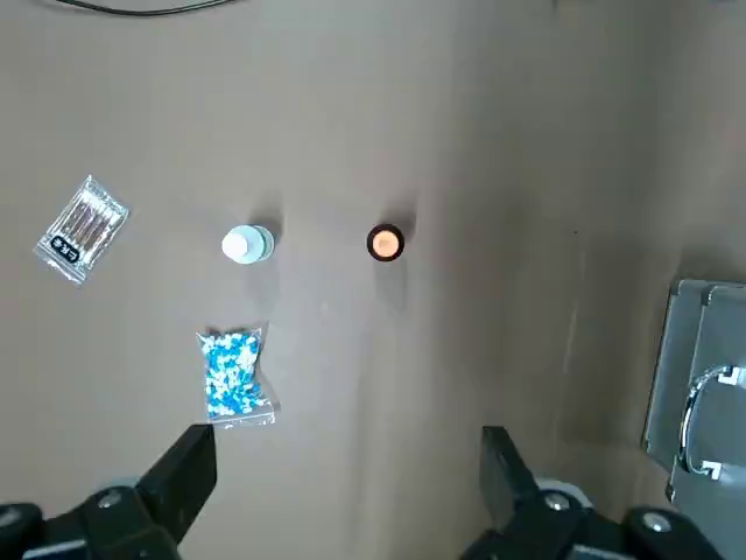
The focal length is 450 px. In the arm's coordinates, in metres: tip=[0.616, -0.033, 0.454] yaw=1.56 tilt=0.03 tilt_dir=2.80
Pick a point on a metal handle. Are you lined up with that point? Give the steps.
Metal handle: pixel (726, 373)
Spot straight below the gripper: (370, 292)
Gap right in the image ≈ 0.339 m
Gap up in the image ≈ -0.057 m
Image right, in the arm's axes = (cos(yaw), sin(yaw)) = (cos(1.56), sin(1.56)) = (0.011, 1.000)
Image up, in the arm's axes = (-sin(yaw), cos(yaw)) = (-1.000, 0.011)
Move = gap right · image right + gap up · image up = 0.339 · (0.011, 1.000) + (-0.057) · (-1.000, 0.011) = (0.061, 0.338) m
New position = tip + move = (0.616, -0.033) + (0.061, 0.338) = (0.677, 0.305) m
Distance to move = √(0.061² + 0.338²) = 0.343 m
Lined up (within 0.02 m)? 0.343 ≥ 0.02, so no
